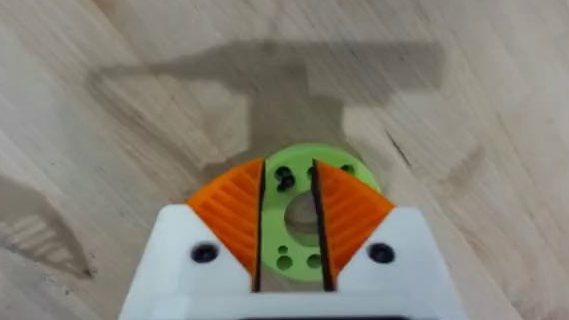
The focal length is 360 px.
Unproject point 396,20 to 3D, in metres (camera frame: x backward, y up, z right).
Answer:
(-0.222, 0.085, 0.068)

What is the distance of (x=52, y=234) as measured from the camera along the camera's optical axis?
0.228m

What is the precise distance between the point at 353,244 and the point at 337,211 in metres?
0.021

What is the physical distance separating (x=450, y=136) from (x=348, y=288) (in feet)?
0.533

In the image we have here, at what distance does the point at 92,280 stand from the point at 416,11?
26.6 cm

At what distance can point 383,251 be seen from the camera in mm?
140

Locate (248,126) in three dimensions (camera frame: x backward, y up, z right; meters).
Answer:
(-0.226, 0.021, -0.022)

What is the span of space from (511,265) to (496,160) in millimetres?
81

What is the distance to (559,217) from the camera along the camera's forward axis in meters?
0.260

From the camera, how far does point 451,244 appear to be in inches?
10.08

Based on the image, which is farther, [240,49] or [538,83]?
[538,83]

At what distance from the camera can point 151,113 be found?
0.219 metres

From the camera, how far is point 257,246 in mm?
147

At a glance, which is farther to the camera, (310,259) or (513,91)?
(513,91)

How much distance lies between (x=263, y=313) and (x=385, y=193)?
0.532ft

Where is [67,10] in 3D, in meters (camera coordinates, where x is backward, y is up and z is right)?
(-0.204, 0.084, -0.122)

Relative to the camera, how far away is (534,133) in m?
0.245

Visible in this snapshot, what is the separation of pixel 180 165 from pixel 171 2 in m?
0.096

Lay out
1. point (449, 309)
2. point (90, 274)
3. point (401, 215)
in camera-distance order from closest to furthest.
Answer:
1. point (449, 309)
2. point (401, 215)
3. point (90, 274)

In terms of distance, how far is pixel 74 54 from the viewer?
0.685ft

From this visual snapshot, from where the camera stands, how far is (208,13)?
0.211 meters

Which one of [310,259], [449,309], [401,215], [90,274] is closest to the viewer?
[449,309]
